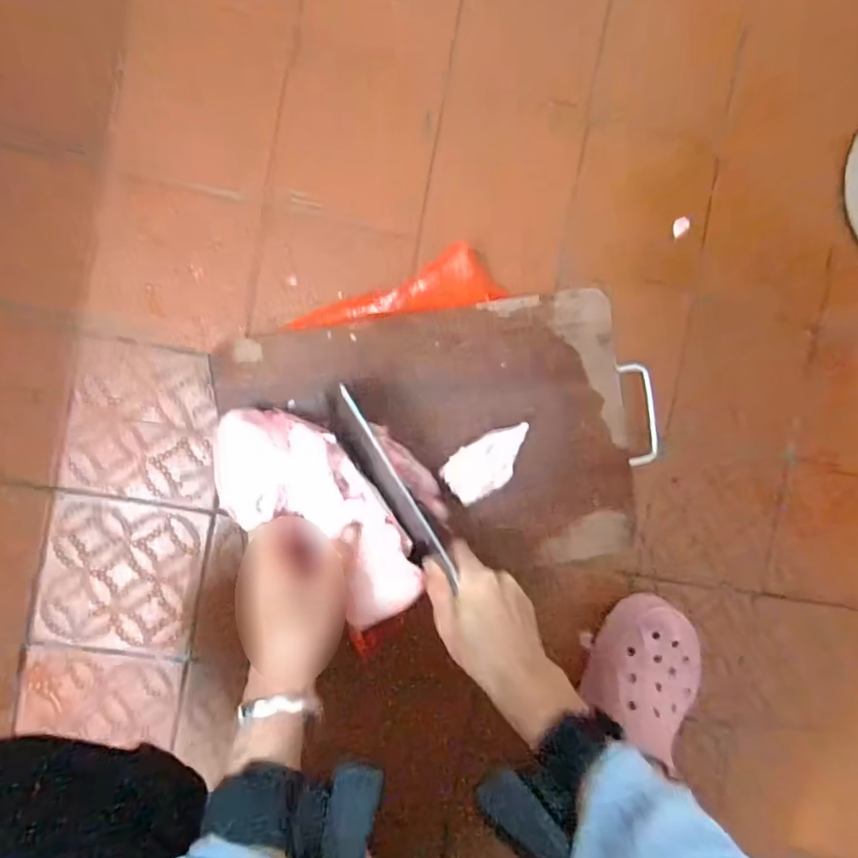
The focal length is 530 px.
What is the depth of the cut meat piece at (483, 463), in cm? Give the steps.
Edge pixels: (439, 476), (529, 427)
Physical size ~ 9.5 cm
Size in pixels = sqrt((529 - 439)**2 + (476 - 427)**2) = 102 px
Distance from the camera = focal length * physical size / size in pixels = 530 * 9.5 / 102 = 49.4 cm
